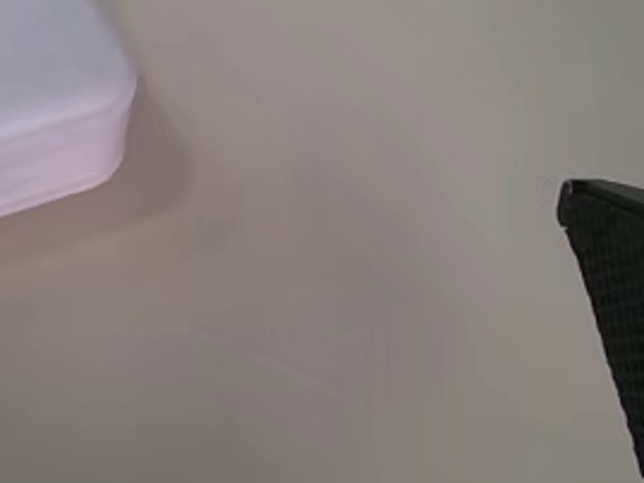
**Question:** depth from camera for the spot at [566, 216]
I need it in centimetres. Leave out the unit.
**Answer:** 10.8

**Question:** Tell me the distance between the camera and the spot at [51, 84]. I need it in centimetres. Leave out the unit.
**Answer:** 16.3

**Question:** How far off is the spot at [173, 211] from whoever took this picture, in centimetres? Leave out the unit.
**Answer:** 19.5

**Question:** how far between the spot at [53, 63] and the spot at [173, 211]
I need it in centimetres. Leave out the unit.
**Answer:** 4.3

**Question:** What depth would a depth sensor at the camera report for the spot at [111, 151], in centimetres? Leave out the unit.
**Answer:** 18.0

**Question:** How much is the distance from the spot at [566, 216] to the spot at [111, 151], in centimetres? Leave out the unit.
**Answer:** 9.9

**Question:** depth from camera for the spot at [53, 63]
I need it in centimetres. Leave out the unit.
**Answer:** 16.6

